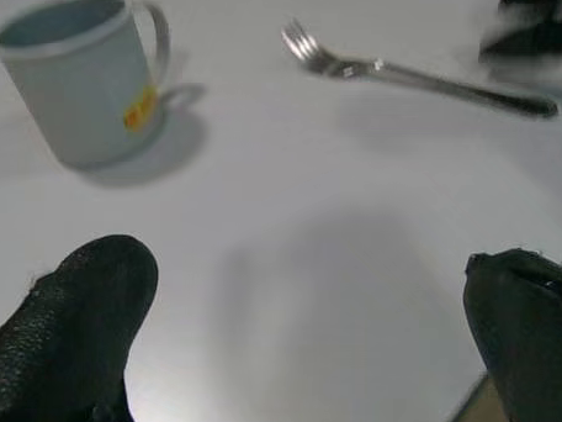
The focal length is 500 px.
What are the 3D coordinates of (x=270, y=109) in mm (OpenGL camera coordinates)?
(-7, 66, -328)

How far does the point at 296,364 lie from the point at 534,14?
0.841ft

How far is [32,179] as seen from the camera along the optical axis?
30.0cm

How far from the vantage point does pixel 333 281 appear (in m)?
0.225

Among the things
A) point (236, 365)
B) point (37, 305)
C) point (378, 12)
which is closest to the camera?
point (37, 305)

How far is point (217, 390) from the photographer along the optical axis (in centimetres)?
19.3

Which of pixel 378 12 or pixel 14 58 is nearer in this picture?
pixel 14 58

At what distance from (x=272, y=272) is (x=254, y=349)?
0.133 feet

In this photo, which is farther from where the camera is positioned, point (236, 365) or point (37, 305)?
point (236, 365)

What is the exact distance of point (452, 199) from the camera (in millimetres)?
254

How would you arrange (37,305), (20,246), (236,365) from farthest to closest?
(20,246) > (236,365) > (37,305)

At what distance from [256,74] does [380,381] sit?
0.789 feet

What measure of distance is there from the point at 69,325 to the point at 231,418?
13.3 centimetres

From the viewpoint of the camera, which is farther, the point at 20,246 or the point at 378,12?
the point at 378,12

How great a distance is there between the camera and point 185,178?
286mm

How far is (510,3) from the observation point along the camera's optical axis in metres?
0.327

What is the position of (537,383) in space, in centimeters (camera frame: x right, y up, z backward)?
(3.9, -2.6, -7.6)

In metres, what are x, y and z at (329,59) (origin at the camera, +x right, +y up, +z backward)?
(0.034, 0.106, -0.355)

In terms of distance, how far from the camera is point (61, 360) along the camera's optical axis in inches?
2.48

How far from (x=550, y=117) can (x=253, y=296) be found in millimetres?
202

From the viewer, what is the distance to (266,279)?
8.99 inches

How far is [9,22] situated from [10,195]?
0.099 metres

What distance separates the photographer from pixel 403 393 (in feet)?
0.610
